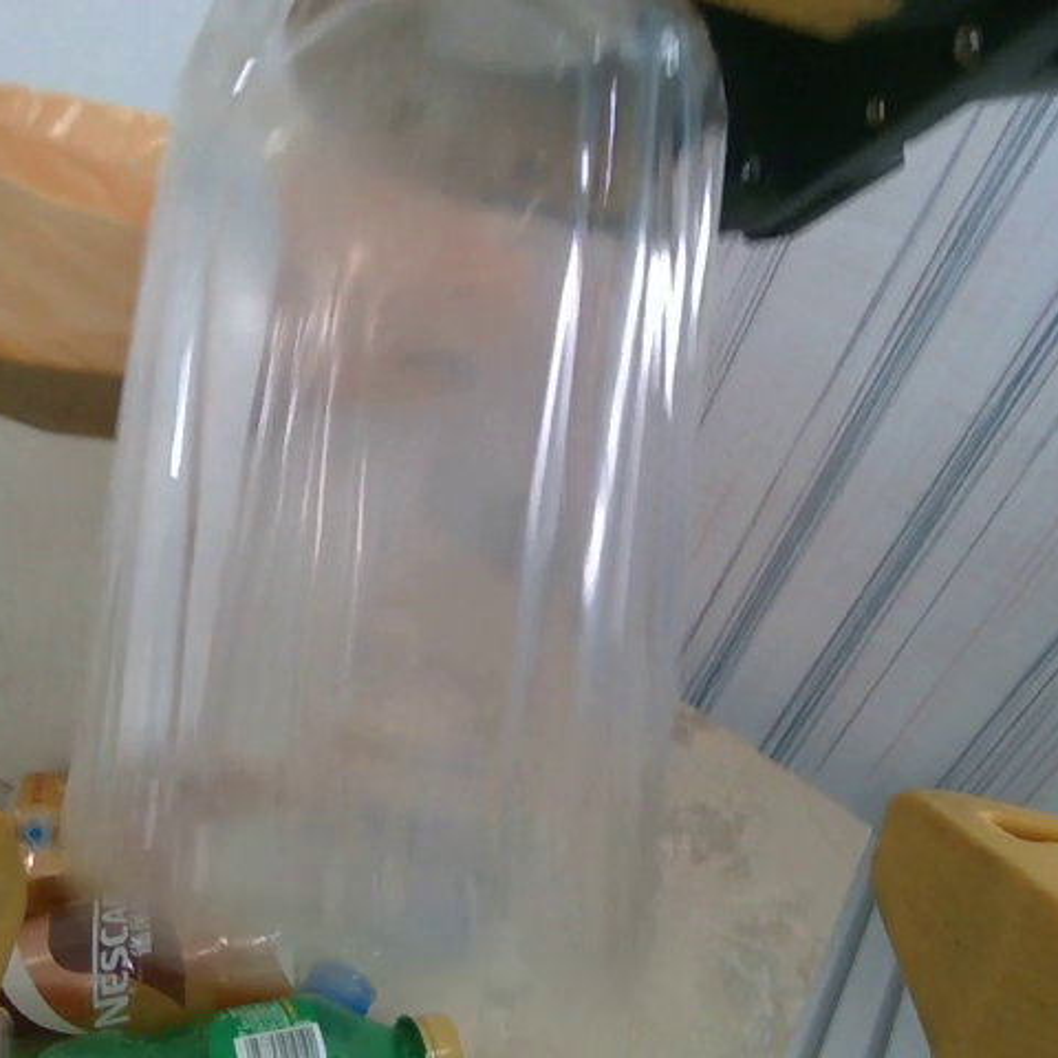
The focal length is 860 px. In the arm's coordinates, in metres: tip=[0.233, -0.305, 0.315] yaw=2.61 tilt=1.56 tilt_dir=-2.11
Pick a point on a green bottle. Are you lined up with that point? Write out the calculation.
Green bottle: at (305, 1026)
Spot straight below the gripper: below the image
Offset right in the image: about 0.023 m
Offset up in the image: about 0.128 m
Image right, in the arm's axes = (cos(yaw), sin(yaw)) = (cos(2.61), sin(2.61)) = (-0.862, 0.507)
Image up, in the arm's axes = (-sin(yaw), cos(yaw)) = (-0.507, -0.862)
Move = offset right * image right + offset up * image up = 0.023 * (-0.862, 0.507) + 0.128 * (-0.507, -0.862) = (-0.085, -0.099) m
New position = tip + move = (0.233, -0.305) + (-0.085, -0.099) = (0.148, -0.404) m
Length of the move = sqrt((-0.085)^2 + (-0.099)^2) = 0.130 m
Lined up (within 0.02 m)? 0.130 >= 0.02, so no
